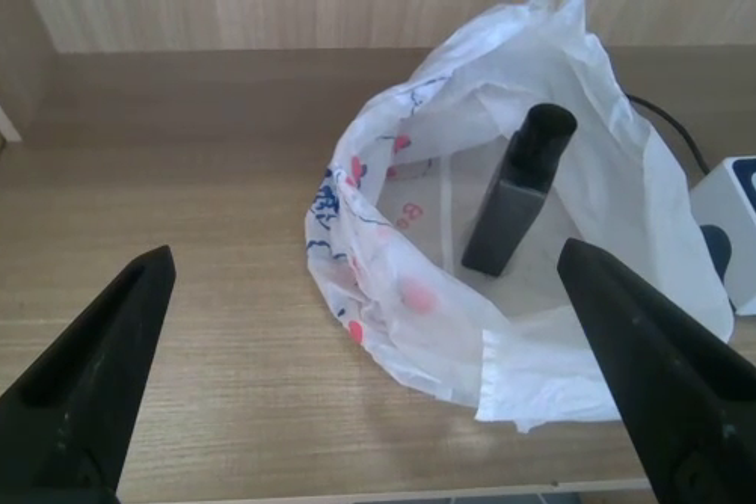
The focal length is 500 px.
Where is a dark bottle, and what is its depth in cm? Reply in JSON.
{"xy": [521, 183], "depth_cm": 30.0}
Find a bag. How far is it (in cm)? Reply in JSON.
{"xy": [474, 337], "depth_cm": 25.5}
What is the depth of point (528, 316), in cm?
34.2
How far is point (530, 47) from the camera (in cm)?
37.7
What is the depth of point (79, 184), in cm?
41.8
